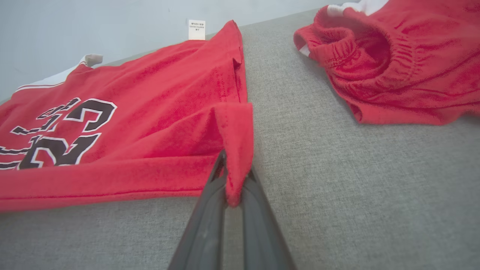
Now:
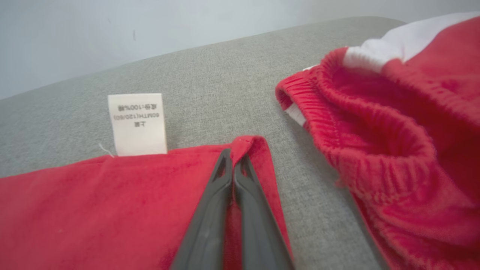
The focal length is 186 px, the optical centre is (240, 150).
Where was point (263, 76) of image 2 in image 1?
[287, 36]
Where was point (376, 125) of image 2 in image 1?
[336, 36]
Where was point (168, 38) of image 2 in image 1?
[215, 25]
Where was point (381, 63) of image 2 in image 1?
[342, 10]
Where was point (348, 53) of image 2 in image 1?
[328, 8]
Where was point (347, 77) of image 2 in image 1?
[328, 21]
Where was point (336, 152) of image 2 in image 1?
[316, 47]
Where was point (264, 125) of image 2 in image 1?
[285, 58]
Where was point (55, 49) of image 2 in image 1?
[130, 36]
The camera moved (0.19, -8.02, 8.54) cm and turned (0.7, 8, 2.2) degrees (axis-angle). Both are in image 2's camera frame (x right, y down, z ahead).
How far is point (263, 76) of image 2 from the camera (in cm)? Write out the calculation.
In image 1: (287, 36)
Lens distortion: small
Without the rotation = (287, 36) rotated by (-0.7, -8, -2.2) degrees = (256, 41)
Shift in y = 41 - 76 = -35 px
Pixels from centre = 41 - 150 = -109 px
Depth = (focal length × move down - pixels from centre × move ahead) / shift = (186 × (-8.02) - (-109) × 8.54) / (-35) = (-1491.72 - (-930.86)) / (-35) = -560.86 / (-35) = 16.0 cm
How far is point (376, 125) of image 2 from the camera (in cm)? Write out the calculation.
In image 1: (336, 36)
Lens distortion: small
Without the rotation = (336, 36) rotated by (-0.7, -8, -2.2) degrees = (301, 43)
Shift in y = 43 - 125 = -82 px
Pixels from centre = 43 - 150 = -107 px
Depth = (focal length × move down - pixels from centre × move ahead) / shift = (186 × (-8.02) - (-107) × 8.54) / (-82) = (-1491.72 - (-913.78)) / (-82) = -577.94 / (-82) = 7.0 cm
